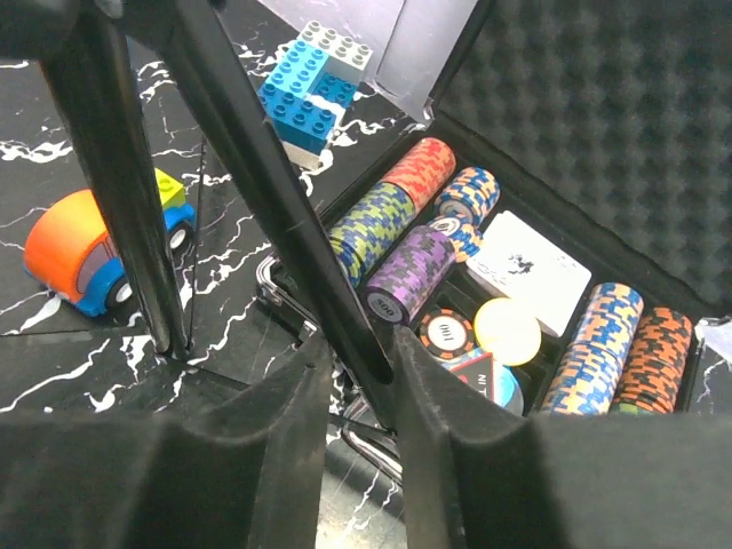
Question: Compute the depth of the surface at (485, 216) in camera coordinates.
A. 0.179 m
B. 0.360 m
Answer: B

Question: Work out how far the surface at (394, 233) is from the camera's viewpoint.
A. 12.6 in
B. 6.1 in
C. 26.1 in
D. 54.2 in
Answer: A

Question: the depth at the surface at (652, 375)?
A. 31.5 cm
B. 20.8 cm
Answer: A

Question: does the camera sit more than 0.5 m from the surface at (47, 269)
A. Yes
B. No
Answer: B

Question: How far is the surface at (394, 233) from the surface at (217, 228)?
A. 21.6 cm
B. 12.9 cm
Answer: B

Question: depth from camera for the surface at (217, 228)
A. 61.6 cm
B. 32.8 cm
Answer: B

